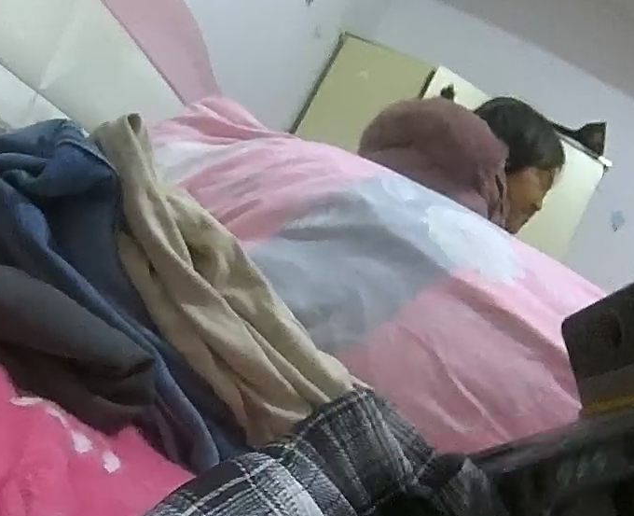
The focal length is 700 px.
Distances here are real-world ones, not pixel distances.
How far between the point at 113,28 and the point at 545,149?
0.76m

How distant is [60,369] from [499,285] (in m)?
0.46

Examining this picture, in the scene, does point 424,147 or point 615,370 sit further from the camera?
point 424,147

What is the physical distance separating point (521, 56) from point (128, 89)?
2.14 metres

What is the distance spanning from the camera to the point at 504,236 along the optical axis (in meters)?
0.72

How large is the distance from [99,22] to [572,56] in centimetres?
235.6

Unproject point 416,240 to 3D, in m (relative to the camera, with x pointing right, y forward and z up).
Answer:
(0.093, 0.652, 0.018)

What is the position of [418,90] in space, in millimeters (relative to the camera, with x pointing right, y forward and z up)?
(370, 2421, 593)

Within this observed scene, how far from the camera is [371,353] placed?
59.8 cm

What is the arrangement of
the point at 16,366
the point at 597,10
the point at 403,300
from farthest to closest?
the point at 597,10 → the point at 403,300 → the point at 16,366

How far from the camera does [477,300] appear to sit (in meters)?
0.62

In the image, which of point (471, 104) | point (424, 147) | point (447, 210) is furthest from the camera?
point (471, 104)

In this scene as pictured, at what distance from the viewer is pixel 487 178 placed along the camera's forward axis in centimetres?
107.4

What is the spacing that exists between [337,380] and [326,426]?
196mm

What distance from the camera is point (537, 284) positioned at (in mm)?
661

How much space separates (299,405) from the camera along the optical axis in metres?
0.34

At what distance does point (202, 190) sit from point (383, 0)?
2454 millimetres

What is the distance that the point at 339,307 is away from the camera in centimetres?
61.3

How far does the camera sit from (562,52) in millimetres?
2834

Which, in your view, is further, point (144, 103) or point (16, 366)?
point (144, 103)

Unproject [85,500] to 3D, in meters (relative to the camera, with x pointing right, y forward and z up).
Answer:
(-0.068, 0.191, -0.072)

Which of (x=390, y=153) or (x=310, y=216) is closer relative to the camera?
(x=310, y=216)

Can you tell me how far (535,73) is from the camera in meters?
2.83
